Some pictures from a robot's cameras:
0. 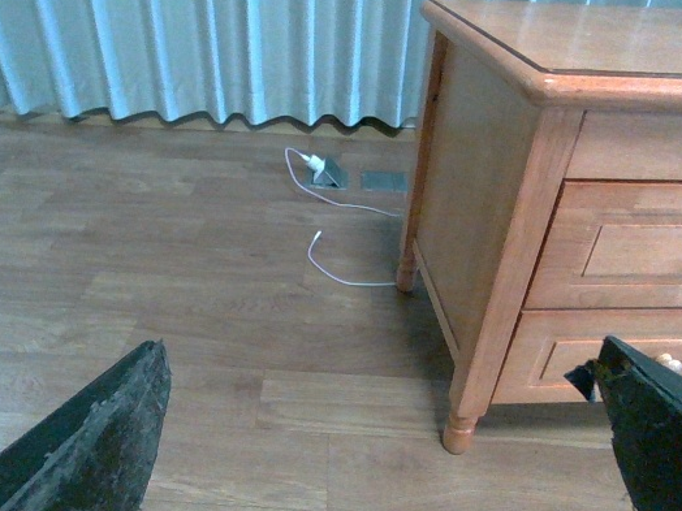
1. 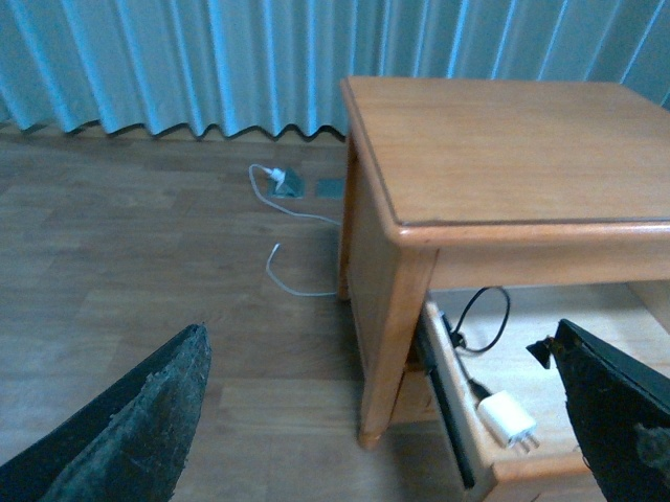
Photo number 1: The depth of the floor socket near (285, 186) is 136 centimeters.
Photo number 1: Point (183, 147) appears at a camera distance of 156 centimeters.
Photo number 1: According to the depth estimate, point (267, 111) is 156 centimeters from the camera.
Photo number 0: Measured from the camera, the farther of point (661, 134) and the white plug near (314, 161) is the white plug near (314, 161).
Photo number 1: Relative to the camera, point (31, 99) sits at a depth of 150 centimeters.
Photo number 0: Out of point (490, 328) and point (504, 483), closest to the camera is point (490, 328).
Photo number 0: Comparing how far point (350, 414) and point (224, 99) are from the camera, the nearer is point (350, 414).
